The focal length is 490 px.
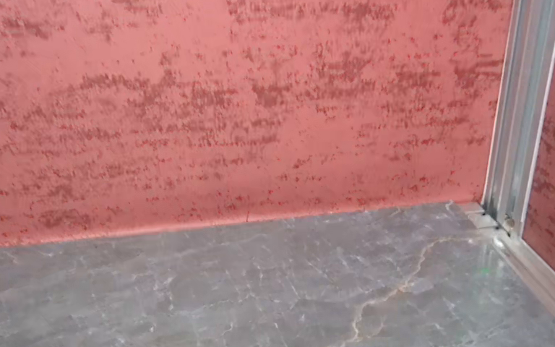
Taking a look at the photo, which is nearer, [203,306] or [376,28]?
[203,306]

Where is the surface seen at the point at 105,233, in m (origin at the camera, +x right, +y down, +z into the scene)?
(-0.185, 0.062, 0.526)

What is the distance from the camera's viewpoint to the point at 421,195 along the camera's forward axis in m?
0.546

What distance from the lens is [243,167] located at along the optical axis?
512 millimetres

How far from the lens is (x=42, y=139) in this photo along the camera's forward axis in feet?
1.595

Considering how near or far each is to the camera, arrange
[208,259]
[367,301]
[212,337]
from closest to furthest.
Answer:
[212,337]
[367,301]
[208,259]

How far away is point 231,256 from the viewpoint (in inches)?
17.64

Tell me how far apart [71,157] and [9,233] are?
0.109 metres

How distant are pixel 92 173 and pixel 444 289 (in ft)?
1.160

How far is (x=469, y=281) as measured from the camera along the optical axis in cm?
39.0

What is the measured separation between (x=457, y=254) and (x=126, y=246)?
31.2 cm

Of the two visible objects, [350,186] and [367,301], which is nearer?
[367,301]

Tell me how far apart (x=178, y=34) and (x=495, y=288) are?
344 mm

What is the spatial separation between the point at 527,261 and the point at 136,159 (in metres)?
0.407

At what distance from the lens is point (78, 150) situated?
492 mm

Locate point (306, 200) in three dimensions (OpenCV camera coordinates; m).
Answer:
(0.032, 0.030, 0.532)

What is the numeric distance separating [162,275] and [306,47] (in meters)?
0.239

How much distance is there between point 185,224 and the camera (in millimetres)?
530

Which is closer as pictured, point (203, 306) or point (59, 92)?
point (203, 306)

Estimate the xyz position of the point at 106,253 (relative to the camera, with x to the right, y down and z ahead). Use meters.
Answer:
(-0.164, 0.073, 0.465)

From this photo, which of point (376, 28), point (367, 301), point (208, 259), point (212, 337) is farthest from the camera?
point (376, 28)

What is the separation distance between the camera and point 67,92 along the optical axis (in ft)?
1.552

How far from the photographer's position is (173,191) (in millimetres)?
516
